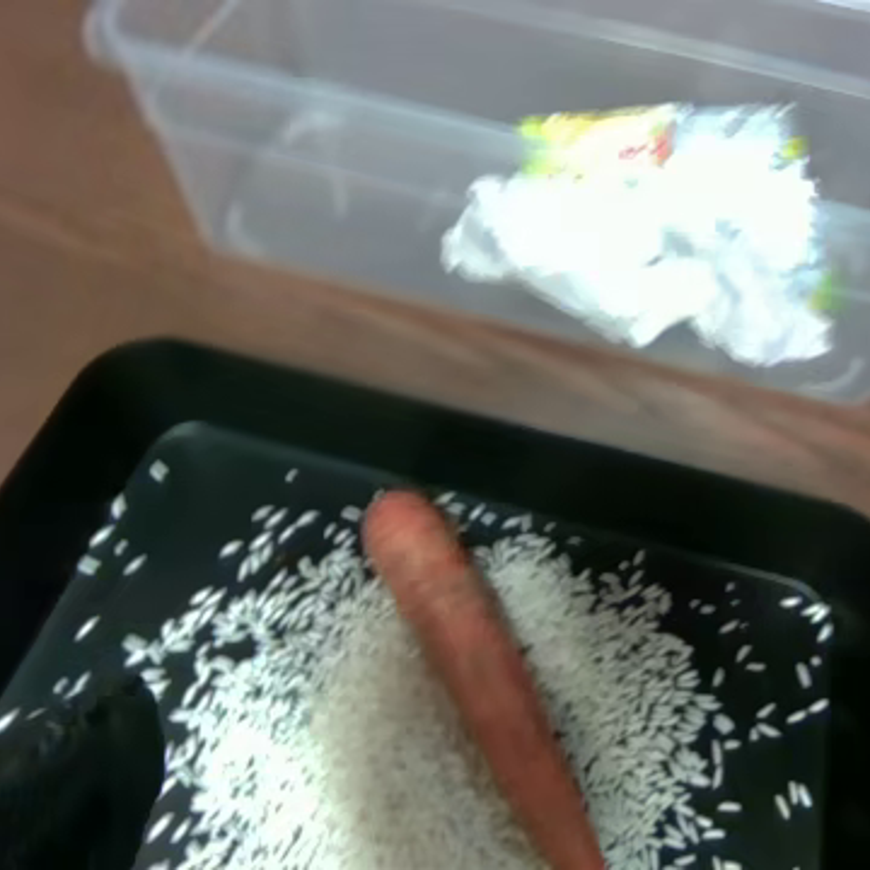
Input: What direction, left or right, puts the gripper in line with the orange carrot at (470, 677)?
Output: To bring the tool in line with the orange carrot at (470, 677), nudge it left.
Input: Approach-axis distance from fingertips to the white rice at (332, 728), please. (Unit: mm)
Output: For the fingertips to be even with the white rice at (332, 728), the arm must advance 101 mm.
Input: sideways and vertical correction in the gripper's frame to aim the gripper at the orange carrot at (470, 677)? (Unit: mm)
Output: To center the orange carrot at (470, 677) on the tool axis, the gripper moves 16 mm to the left and 89 mm down.
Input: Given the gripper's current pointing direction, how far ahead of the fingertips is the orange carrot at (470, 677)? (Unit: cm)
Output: Ignoring sideways offset, the orange carrot at (470, 677) is ahead of the fingertips along the gripper's pointing direction by 10.1 cm.
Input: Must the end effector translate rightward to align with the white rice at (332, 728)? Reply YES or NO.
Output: NO
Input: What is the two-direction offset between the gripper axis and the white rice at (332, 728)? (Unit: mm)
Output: Aligning the claw with the white rice at (332, 728) in gripper coordinates takes 57 mm to the left and 109 mm down.
